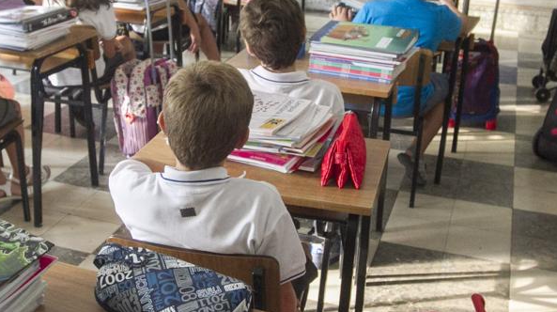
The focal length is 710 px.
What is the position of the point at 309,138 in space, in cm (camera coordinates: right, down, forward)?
(8, -4, 181)

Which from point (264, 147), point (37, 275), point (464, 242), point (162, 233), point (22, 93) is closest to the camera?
point (37, 275)

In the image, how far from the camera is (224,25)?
5632 mm

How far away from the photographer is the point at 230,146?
1487 millimetres

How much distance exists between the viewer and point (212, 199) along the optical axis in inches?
57.4

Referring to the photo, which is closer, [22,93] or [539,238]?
[539,238]

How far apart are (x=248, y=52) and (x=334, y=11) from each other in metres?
0.97

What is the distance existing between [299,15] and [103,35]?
151 cm

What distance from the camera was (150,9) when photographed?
366 centimetres

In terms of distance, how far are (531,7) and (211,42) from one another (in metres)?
3.59

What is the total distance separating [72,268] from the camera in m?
1.32

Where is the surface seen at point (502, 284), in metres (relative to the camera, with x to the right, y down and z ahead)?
(0.84, 0.48, 2.66)

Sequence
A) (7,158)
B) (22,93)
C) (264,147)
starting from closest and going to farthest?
(264,147)
(7,158)
(22,93)

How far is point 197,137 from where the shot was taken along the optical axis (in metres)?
1.44

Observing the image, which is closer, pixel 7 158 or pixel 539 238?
pixel 539 238

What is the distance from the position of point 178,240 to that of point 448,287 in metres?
1.45

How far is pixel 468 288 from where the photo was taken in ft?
8.62

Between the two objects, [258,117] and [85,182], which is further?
[85,182]

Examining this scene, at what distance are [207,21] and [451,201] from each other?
2580 millimetres

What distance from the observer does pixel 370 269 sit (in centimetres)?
275

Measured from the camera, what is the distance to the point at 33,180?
10.4 feet

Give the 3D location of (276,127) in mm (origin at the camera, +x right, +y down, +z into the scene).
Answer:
(-3, -73, 1797)

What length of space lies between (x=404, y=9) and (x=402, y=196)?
888 mm
